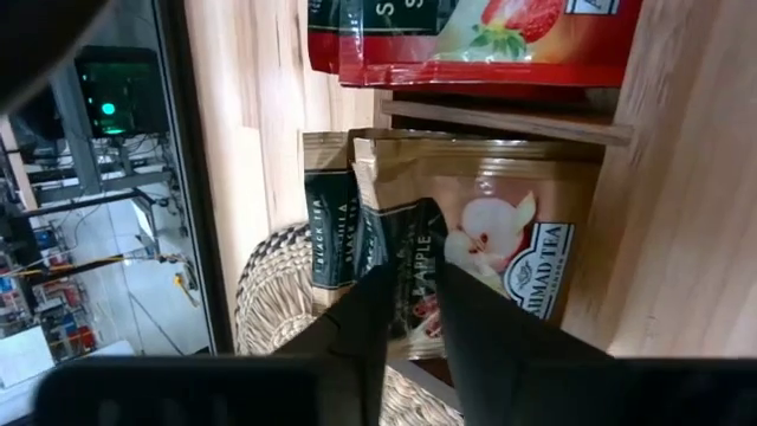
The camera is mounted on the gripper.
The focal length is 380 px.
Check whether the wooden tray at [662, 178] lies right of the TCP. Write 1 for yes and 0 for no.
1
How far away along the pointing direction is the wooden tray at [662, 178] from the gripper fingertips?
That'd be 2cm.
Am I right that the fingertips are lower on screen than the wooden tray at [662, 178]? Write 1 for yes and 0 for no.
1.
